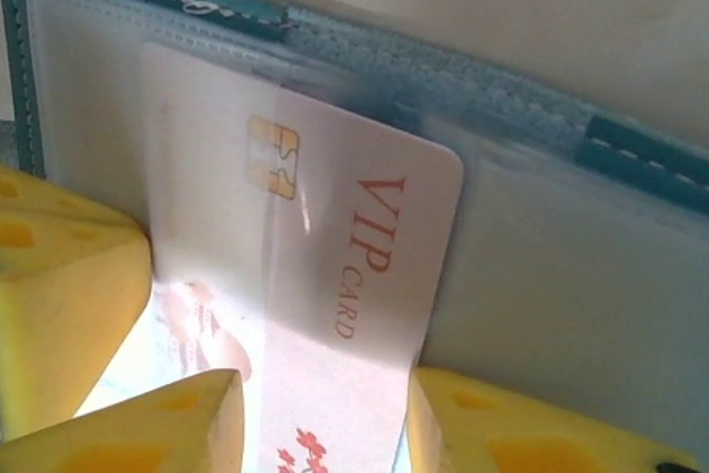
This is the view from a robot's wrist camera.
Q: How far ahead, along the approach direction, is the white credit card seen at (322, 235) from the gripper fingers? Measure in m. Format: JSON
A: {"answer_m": 0.013}
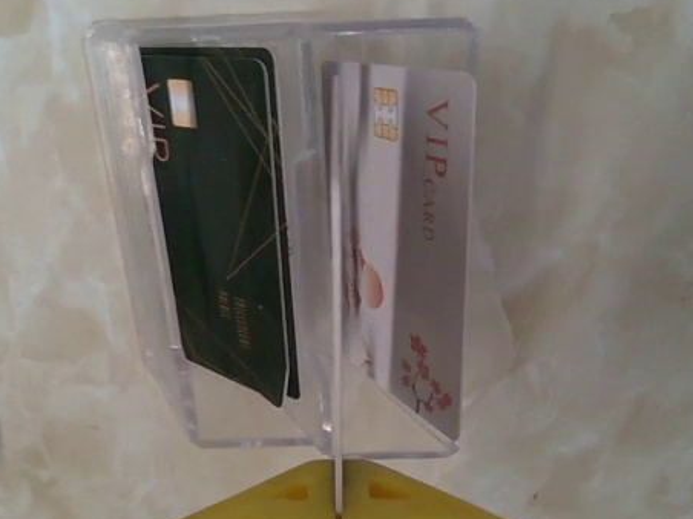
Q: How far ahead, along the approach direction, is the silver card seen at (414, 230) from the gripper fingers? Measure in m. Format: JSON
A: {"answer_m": 0.056}
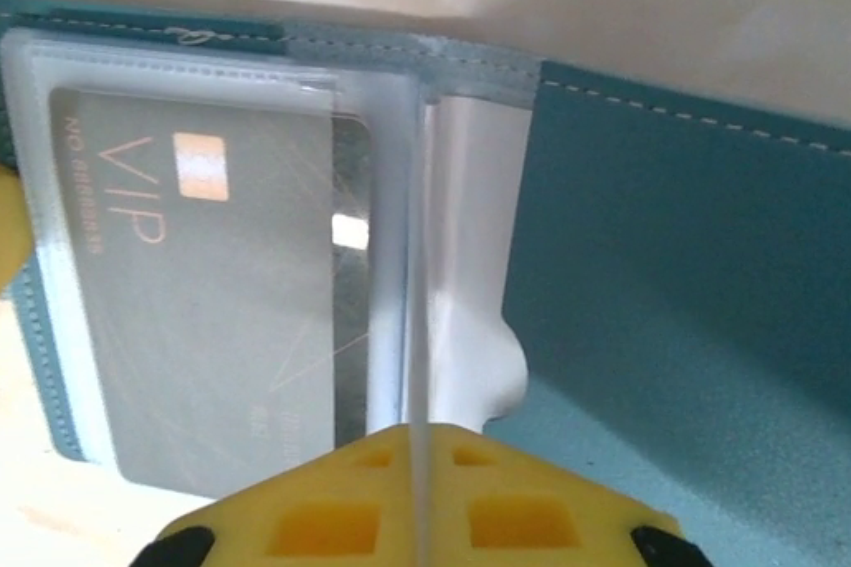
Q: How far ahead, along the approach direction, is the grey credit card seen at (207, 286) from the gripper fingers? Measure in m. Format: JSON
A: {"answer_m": 0.028}
